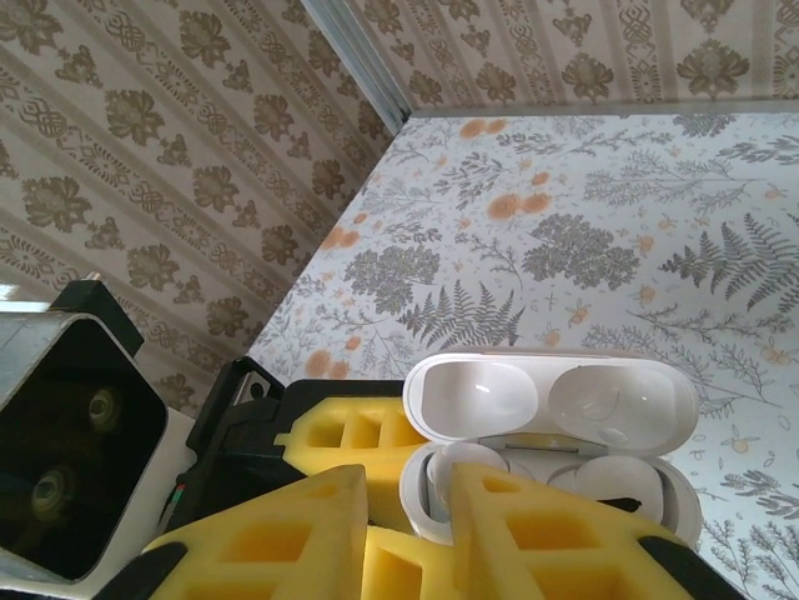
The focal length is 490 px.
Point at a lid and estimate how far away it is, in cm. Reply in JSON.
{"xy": [633, 406], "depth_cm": 10.1}
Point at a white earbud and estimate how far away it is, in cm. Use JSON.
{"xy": [622, 481], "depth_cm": 9.8}
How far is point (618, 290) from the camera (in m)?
0.466
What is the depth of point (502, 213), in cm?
59.8
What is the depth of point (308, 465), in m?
0.126
